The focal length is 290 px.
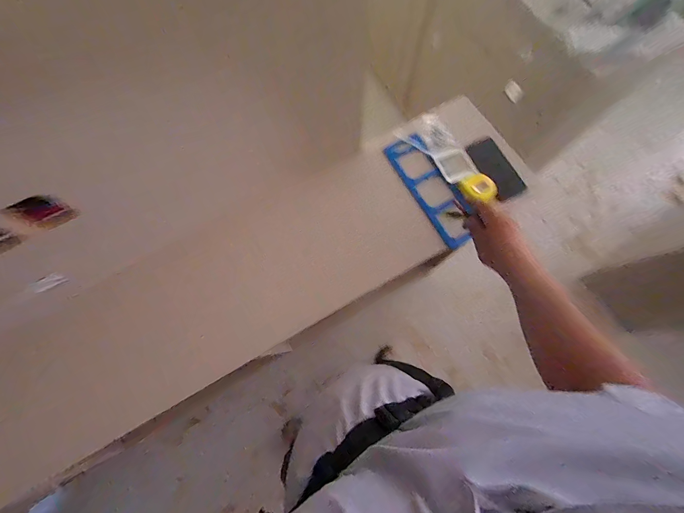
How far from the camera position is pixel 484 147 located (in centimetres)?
72.2

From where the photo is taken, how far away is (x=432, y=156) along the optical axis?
0.708 m

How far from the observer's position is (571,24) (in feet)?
2.019

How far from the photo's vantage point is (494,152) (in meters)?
0.707

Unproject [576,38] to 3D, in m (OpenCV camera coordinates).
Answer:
(0.517, -0.481, 0.639)

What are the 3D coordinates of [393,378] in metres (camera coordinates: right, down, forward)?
(0.073, 0.173, 0.411)

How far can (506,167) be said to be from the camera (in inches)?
27.59

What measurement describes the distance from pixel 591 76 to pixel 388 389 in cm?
64.2

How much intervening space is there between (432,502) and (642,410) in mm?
224

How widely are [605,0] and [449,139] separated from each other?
0.327 meters

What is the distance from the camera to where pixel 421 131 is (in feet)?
2.394

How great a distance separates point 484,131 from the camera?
2.509ft

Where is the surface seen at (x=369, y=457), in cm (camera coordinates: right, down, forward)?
(2.7, 19.5, 28.1)

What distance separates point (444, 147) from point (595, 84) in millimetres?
286

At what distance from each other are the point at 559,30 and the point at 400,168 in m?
0.482

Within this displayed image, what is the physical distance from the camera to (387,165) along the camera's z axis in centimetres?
71.2

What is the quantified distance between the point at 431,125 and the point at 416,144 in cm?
7.2

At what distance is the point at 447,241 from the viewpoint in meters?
0.664
